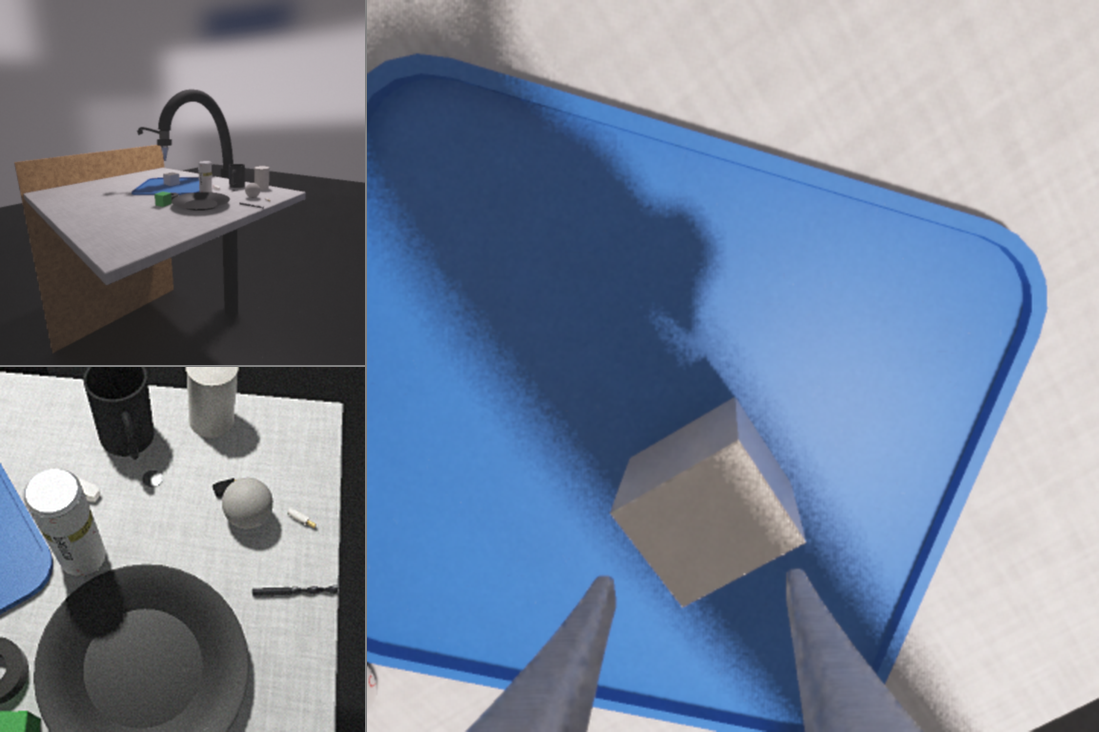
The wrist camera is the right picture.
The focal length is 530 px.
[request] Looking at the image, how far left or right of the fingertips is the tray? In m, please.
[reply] 0.048 left
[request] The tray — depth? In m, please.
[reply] 0.249
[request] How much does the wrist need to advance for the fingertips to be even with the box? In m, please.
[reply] 0.067
